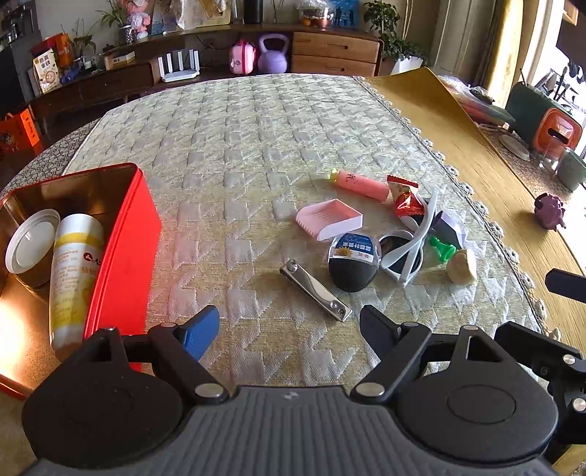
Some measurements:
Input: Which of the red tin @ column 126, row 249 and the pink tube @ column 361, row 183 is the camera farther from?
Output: pink tube
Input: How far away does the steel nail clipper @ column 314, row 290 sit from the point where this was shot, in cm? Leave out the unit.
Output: 18.9
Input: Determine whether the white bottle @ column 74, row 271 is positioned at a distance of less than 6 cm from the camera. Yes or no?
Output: no
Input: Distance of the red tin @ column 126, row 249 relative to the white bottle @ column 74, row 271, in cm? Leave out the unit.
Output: 3.9
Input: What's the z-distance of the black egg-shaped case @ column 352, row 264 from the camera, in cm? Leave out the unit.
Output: 19.4
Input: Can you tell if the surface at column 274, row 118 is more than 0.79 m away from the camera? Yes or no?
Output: no
